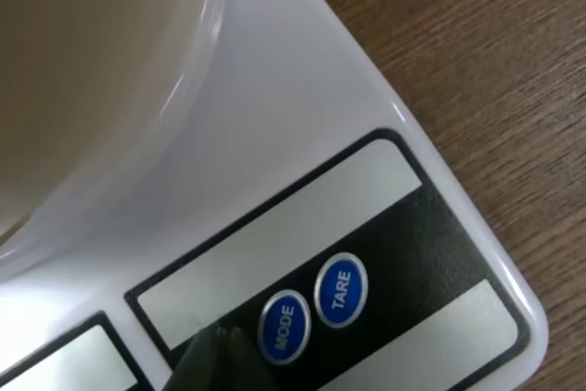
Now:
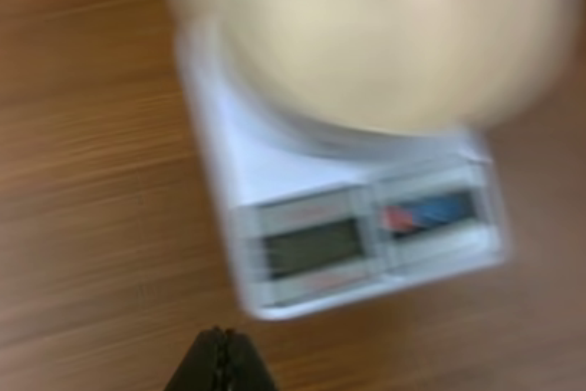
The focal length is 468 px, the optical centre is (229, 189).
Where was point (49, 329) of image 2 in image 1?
out of view
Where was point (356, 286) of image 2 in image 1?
out of view
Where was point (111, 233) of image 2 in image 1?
out of view
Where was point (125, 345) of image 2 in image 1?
out of view
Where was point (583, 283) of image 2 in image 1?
out of view
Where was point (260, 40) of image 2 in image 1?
out of view
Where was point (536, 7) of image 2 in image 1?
out of view
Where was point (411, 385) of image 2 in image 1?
out of view
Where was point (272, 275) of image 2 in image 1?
out of view
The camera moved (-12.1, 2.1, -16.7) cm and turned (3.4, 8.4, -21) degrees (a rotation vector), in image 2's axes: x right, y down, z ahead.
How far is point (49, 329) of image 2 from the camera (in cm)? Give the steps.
Match in image 1: out of view, so can't triangulate
Estimated depth ≈ 24.5 cm
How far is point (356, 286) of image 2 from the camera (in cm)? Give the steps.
Match in image 1: out of view, so can't triangulate
Estimated depth ≈ 25.4 cm
